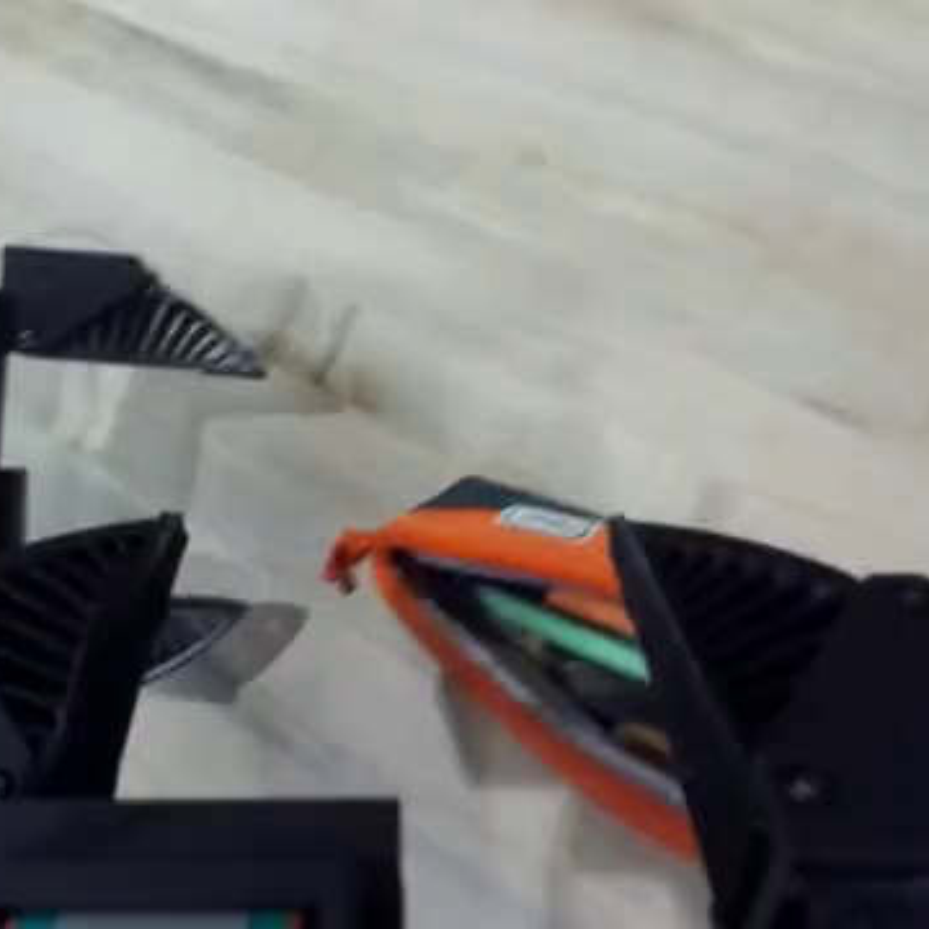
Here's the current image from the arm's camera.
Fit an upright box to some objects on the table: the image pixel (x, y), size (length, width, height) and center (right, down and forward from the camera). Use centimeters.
orange pencil case: [424, 563], [16.6, 7.9, 7.6], [3.5, 6.1, 37.4] cm

